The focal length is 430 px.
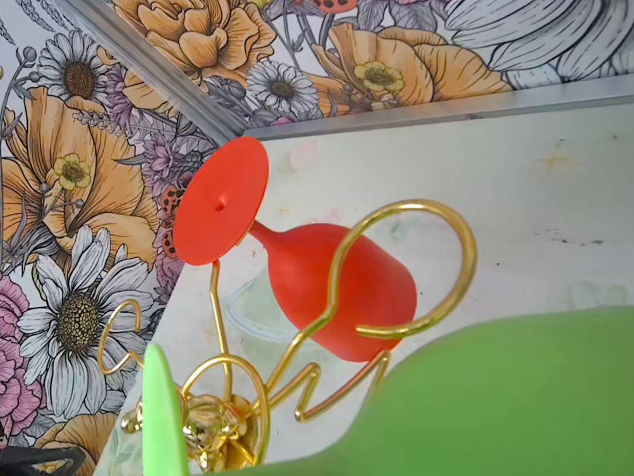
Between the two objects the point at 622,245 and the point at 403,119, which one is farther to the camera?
the point at 403,119

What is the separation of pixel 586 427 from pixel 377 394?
48 millimetres

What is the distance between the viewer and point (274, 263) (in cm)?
28.2

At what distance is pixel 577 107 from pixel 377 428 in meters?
0.468

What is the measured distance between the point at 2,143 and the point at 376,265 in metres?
0.604

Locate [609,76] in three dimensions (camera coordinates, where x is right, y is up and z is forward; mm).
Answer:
(262, 140, 525)

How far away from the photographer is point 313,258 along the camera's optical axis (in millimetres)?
282

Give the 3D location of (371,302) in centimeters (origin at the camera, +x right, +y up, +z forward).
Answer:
(3.2, -4.2, 30.5)

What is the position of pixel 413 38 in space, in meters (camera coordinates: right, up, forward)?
(0.094, 0.204, 0.547)

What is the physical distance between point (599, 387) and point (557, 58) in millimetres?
460

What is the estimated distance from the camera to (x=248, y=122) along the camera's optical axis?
2.820 feet

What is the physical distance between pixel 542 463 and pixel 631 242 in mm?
360

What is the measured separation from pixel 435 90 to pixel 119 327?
627 millimetres

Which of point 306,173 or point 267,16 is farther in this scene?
point 306,173

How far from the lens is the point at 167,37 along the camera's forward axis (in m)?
0.688

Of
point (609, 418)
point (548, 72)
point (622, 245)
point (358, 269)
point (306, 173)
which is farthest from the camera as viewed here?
point (306, 173)

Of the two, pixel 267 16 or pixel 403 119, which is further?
pixel 403 119

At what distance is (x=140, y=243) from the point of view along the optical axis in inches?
30.21

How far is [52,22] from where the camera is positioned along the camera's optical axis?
2.017ft

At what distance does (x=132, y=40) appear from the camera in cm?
69.6

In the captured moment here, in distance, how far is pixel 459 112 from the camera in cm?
58.6

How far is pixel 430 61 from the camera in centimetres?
57.2

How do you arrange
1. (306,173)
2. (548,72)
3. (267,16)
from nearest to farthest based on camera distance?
(548,72)
(267,16)
(306,173)
